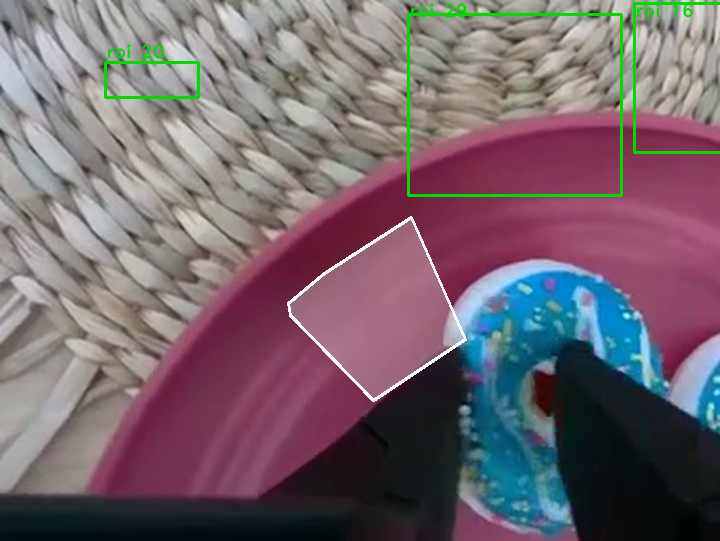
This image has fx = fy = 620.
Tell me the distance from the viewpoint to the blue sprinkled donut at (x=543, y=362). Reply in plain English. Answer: Roughly 3.6 in from the viewpoint.
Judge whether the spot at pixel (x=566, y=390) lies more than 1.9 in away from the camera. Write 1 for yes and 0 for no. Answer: 1
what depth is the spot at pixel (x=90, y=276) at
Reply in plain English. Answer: About 4.5 in from the camera.
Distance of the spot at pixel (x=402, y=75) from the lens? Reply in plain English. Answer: About 4.9 in.
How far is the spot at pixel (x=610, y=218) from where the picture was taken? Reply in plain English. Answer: I'd say 4.8 in.
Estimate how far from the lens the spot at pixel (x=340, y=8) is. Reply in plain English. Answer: Approximately 4.8 in.
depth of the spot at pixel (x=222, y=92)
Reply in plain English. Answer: Around 4.6 in.
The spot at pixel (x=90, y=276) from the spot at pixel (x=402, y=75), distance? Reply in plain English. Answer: The distance is about 2.7 in.
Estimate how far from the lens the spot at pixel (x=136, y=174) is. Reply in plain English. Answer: That's 4.5 in.
